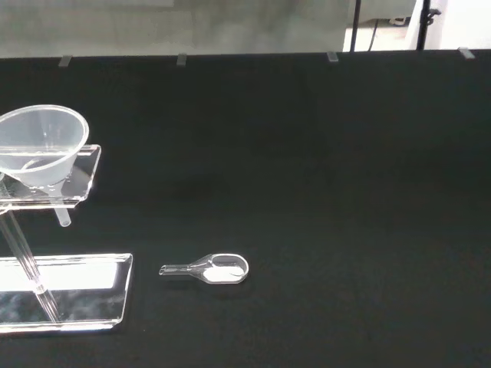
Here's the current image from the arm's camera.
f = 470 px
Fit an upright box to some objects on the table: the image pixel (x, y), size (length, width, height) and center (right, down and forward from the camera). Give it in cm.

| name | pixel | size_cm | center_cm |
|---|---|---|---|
| clear plastic scoop | [216, 268] | [10.5, 3.0, 1.7] | [-4.9, 10.2, 55.8] |

